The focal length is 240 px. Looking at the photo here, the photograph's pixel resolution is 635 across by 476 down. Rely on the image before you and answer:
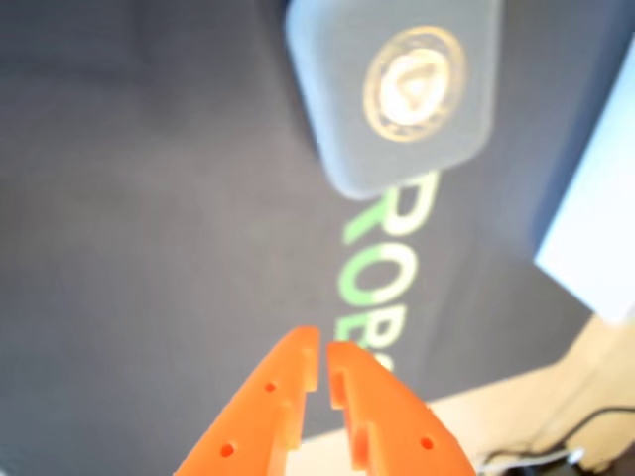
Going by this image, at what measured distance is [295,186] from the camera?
0.14 m

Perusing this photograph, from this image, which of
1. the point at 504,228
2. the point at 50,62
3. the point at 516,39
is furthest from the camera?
the point at 504,228

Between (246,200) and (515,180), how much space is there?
0.19 m

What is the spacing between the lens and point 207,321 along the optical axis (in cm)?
16.7

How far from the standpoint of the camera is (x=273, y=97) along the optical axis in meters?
0.12

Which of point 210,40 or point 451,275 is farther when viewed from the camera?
point 451,275

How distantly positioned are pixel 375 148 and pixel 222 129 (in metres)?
0.08

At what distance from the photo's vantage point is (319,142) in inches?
5.14

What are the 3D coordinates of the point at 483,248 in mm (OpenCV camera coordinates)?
(144, 9, 203)

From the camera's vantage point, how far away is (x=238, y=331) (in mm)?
179

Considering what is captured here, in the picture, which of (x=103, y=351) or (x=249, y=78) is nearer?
(x=249, y=78)

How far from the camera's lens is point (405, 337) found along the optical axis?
0.760ft

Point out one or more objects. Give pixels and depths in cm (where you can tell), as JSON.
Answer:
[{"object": "cable", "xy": [556, 456]}, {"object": "usb", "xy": [396, 88], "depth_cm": 12.3}]

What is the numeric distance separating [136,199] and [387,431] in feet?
0.46

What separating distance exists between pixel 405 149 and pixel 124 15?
0.14m

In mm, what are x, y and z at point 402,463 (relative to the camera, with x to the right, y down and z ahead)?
(24, 59, 64)

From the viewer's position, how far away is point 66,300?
0.437 ft

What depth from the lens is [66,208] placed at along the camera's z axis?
0.11 m
